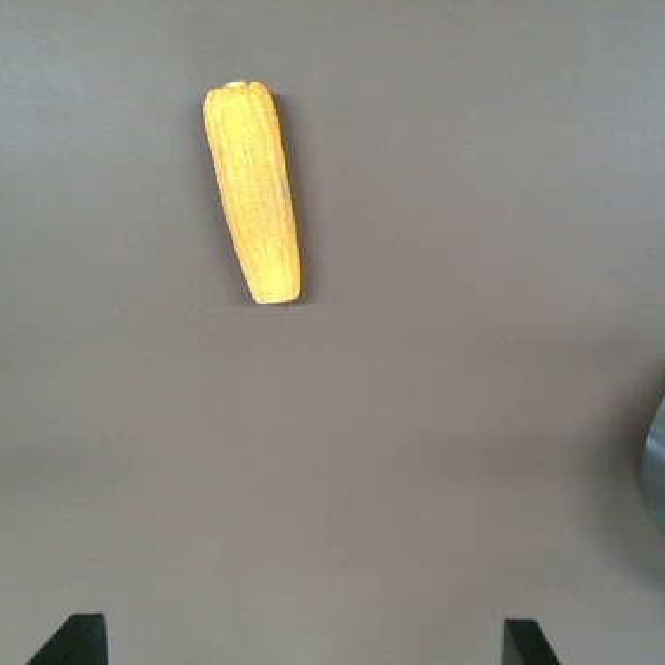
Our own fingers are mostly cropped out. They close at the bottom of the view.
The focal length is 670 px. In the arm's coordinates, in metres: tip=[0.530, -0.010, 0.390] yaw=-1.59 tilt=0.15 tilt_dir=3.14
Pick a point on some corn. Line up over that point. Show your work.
Corn: pixel (240, 117)
Where the gripper would land: (334, 337)
Gap right in the image ≈ -0.060 m
Gap up in the image ≈ 0.162 m
Image right, in the arm's axes = (cos(yaw), sin(yaw)) = (cos(-1.59), sin(-1.59)) = (-0.019, -1.000)
Image up, in the arm's axes = (-sin(yaw), cos(yaw)) = (1.000, -0.019)
Move = gap right × image right + gap up × image up = -0.060 × (-0.019, -1.000) + 0.162 × (1.000, -0.019) = (0.163, 0.057) m
New position = tip + move = (0.530, -0.010) + (0.163, 0.057) = (0.693, 0.047) m
Distance to move = √(0.163² + 0.057²) = 0.173 m
Lined up before the move (within 0.02 m)? 0.173 ≥ 0.02, so no
